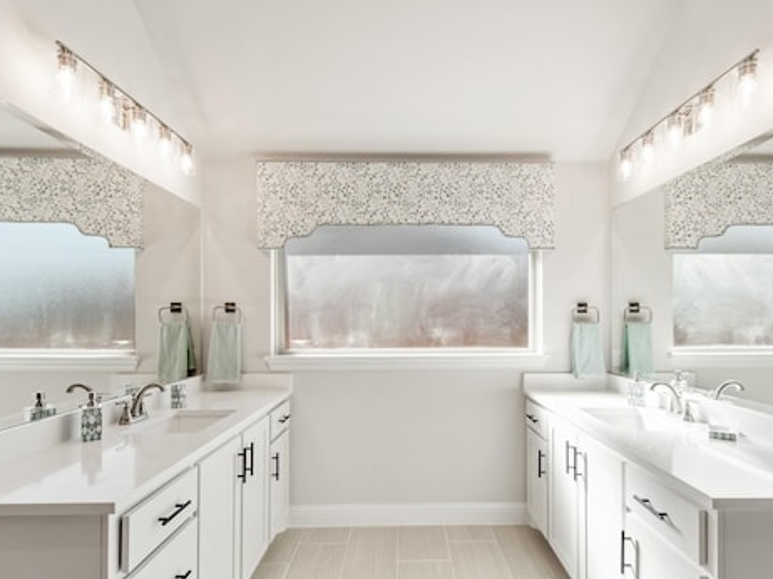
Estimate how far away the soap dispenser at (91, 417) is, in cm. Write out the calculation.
Endpoints: (91, 392), (91, 442)
Physical size ≈ 18.6 cm
Size in the image = 442 - 392 = 50 px
Focal length ≈ 570 px
Depth = focal length × physical size / size in the image = 570 × 18.6 / 50 = 212.0 cm
